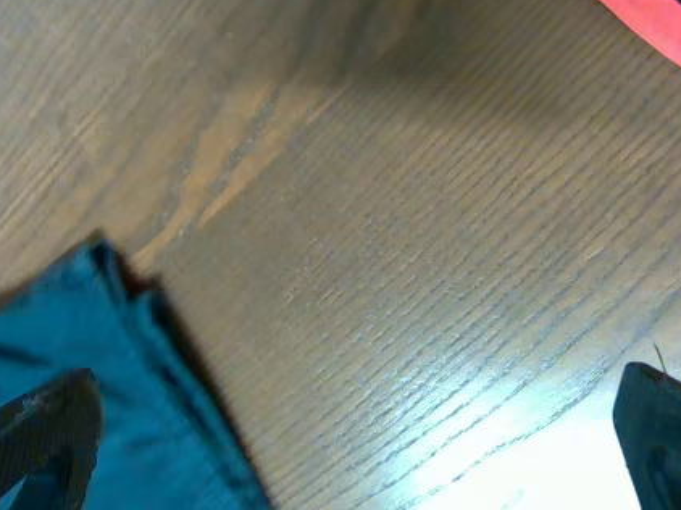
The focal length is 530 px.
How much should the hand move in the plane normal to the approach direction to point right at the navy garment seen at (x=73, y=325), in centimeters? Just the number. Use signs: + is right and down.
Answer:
-15, 10
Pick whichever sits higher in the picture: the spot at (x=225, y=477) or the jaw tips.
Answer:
the jaw tips
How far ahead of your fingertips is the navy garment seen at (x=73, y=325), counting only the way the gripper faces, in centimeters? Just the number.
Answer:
16
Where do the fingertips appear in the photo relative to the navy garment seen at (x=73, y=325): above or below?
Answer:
below
